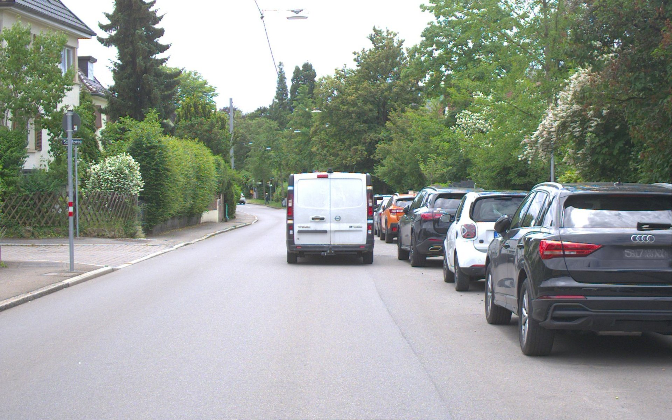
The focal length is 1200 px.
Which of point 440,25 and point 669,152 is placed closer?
point 669,152

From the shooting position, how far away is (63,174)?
117 feet

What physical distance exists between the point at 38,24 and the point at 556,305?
111 feet

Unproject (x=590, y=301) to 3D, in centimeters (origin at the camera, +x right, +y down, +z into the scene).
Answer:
(219, 81, 1019)

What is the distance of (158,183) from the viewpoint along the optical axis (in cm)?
4204

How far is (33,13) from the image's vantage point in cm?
4020

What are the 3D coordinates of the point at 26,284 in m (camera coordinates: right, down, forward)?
(-4.73, 1.20, 18.46)

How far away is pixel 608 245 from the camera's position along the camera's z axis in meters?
10.1

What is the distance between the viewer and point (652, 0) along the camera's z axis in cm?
1631

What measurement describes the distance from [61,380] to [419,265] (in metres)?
15.7

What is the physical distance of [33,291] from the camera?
17.3 metres

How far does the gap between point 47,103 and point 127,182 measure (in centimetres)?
365

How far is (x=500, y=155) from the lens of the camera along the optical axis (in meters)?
32.9

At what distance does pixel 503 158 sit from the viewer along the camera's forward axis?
33945mm

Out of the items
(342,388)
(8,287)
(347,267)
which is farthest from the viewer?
(347,267)

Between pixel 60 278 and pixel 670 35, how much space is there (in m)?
10.4

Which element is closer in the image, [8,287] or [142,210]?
[8,287]

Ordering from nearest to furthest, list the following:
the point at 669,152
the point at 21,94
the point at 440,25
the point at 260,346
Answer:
the point at 260,346, the point at 669,152, the point at 21,94, the point at 440,25

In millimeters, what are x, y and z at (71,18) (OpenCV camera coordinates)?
(-9423, -6682, 43072)

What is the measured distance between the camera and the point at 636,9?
16.4m

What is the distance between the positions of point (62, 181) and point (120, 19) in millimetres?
23065

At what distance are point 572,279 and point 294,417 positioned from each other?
338 centimetres

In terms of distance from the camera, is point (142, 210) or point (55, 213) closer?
point (55, 213)
